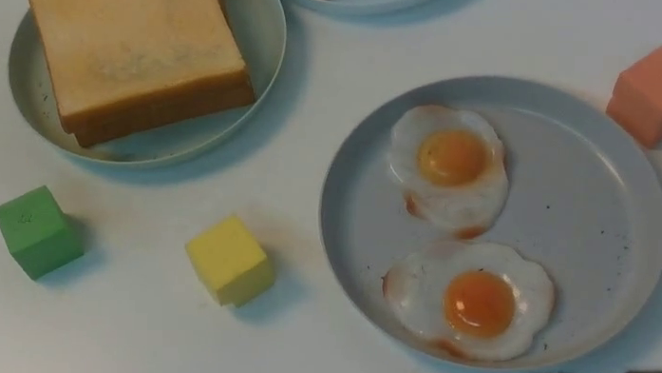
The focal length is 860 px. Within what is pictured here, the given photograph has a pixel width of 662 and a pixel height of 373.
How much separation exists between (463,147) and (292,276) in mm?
127

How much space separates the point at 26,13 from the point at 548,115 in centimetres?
35.4

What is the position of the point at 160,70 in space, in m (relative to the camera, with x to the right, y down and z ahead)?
(-0.106, -0.072, 0.537)

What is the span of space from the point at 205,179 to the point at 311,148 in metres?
0.069

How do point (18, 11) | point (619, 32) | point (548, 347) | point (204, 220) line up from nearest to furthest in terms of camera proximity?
1. point (548, 347)
2. point (204, 220)
3. point (619, 32)
4. point (18, 11)

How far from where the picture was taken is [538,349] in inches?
18.18

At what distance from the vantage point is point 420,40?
0.583 meters

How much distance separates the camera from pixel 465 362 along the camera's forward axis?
45.9cm

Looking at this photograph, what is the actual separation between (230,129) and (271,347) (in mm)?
142

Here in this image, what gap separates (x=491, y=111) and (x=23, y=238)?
290mm

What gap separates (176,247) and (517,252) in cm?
19.8

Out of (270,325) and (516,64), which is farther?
(516,64)

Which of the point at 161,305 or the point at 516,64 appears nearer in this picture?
the point at 161,305

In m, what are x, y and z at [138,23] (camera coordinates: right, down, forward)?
(-0.125, -0.106, 0.556)

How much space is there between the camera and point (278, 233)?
0.513 m

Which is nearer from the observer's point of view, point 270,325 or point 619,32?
point 270,325

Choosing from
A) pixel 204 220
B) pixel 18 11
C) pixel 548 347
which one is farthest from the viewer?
pixel 18 11

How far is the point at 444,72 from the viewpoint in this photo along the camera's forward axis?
0.568 m

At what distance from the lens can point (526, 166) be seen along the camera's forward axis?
520 mm

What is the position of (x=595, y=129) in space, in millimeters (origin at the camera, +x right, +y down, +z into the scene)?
(152, -32, 520)

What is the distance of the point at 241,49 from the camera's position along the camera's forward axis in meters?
0.583

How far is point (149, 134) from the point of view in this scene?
0.552 m

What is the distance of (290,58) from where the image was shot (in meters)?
0.583
